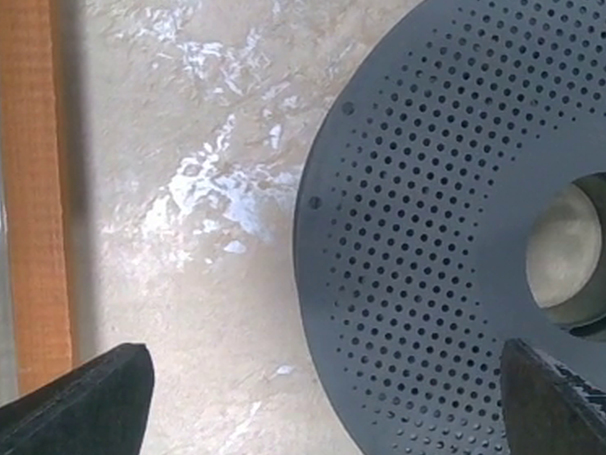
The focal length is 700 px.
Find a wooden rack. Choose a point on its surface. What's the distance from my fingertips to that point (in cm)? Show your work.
Where the fingertips would meet: pixel (326, 355), depth ≈ 14.8 cm
Wooden rack: pixel (26, 85), depth ≈ 23.7 cm
Ahead = object depth − fingertip depth = 23.7 − 14.8 = 8.9 cm
Right of the fingertips ≈ -10.7 cm
Down from the fingertips ≈ -7.7 cm
Straight-line distance = √(ahead² + right² + down²) = √(8.9² + (-10.7)² + (-7.7)²) = 15.9 cm
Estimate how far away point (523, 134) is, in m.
0.216
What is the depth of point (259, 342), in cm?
27.9
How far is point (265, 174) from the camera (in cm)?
27.4
